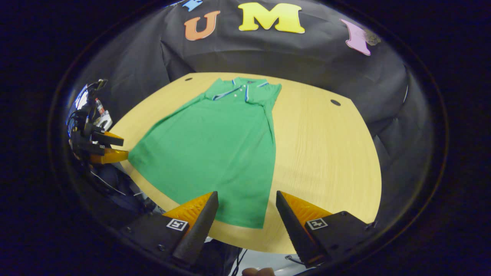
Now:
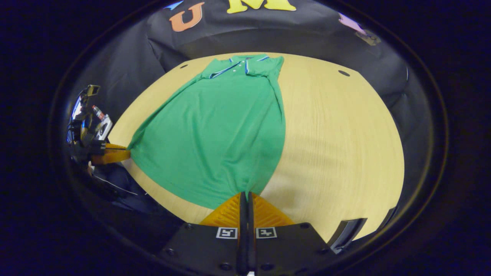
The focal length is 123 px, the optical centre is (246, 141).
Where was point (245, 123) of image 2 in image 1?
[239, 149]
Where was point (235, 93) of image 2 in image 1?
[234, 119]
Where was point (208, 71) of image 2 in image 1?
[211, 92]
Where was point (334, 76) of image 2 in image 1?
[325, 106]
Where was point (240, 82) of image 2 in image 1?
[239, 109]
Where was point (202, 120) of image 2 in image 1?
[203, 141]
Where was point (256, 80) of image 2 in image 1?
[253, 108]
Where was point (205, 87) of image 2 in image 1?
[207, 109]
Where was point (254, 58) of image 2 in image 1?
[255, 83]
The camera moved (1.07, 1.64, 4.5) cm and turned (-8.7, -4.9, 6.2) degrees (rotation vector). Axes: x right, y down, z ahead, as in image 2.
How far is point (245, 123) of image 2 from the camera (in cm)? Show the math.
Match in image 1: (239, 149)
Lens distortion: small
Without the rotation = (239, 149) rotated by (8.7, 4.9, -6.2) degrees = (249, 130)
Disparity in y = 130 - 123 = 7 px, too small to triangulate
Estimated depth ≈ 21.9 cm
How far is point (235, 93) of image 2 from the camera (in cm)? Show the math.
Match in image 1: (234, 119)
Lens distortion: too large to triangulate
Estimated depth ≈ 27.6 cm
